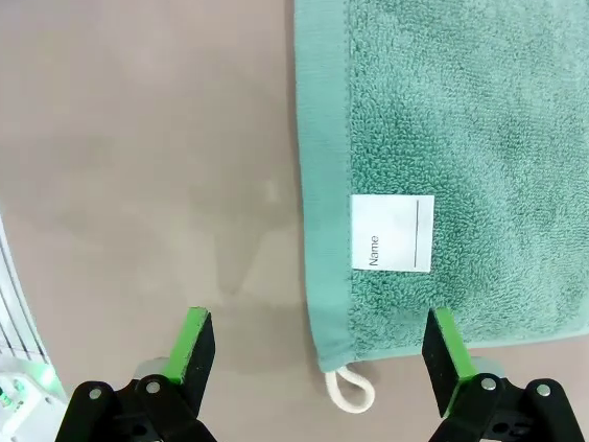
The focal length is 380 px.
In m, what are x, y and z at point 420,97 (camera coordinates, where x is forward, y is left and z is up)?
(0.127, -0.045, 0.045)

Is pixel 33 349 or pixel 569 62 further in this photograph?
pixel 33 349

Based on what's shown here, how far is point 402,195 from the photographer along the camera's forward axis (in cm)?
14.0

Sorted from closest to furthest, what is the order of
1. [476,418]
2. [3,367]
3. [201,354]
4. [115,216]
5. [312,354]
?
[476,418] → [201,354] → [115,216] → [312,354] → [3,367]

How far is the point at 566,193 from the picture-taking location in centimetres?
13.7

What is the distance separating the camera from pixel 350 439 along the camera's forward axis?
0.638 feet

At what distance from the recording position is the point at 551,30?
4.46 inches

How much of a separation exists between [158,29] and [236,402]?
0.180 metres

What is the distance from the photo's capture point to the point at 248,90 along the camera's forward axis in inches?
5.09

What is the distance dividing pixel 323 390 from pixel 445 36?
170 mm

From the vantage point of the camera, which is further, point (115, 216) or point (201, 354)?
point (115, 216)

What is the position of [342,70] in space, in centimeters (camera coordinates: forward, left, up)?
(12.5, -1.6, 5.3)

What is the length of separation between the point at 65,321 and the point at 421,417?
0.667 ft

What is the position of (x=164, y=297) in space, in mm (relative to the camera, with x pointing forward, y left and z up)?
(162, 59, -34)

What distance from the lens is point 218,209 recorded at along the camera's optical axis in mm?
146

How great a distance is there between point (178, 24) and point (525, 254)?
17.3 centimetres

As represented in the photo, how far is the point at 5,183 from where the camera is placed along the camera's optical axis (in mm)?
144

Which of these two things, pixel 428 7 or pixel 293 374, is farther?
pixel 293 374

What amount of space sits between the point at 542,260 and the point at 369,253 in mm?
86

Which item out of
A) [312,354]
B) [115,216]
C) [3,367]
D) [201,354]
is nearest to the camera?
[201,354]

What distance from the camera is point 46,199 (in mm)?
147

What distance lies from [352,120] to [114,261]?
4.64 inches

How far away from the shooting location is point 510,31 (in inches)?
4.55
